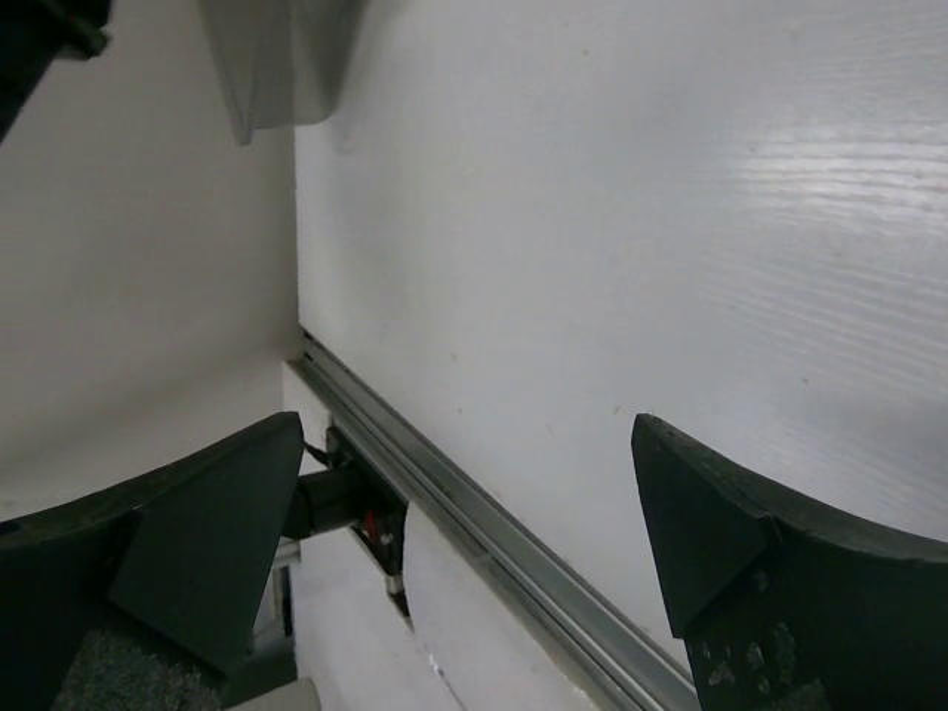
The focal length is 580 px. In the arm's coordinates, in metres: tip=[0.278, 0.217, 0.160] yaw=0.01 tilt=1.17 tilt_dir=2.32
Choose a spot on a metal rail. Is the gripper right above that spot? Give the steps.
Metal rail: pixel (633, 674)
Going straight down, the gripper lands at: (780, 378)
Error right in the image ≈ -0.082 m
Error up in the image ≈ -0.178 m
Image right, in the arm's axes = (cos(yaw), sin(yaw)) = (cos(0.01), sin(0.01)) = (1.000, 0.010)
Image up, in the arm's axes = (-sin(yaw), cos(yaw)) = (-0.010, 1.000)
Move = error right · image right + error up · image up = -0.082 · (1.000, 0.010) + (-0.178) · (-0.010, 1.000) = (-0.080, -0.179) m
Target = tip + move = (0.278, 0.217) + (-0.080, -0.179) = (0.198, 0.038) m
Length of the move = √((-0.080)² + (-0.179)²) = 0.196 m
Lined up (within 0.02 m)? 0.196 ≥ 0.02, so no
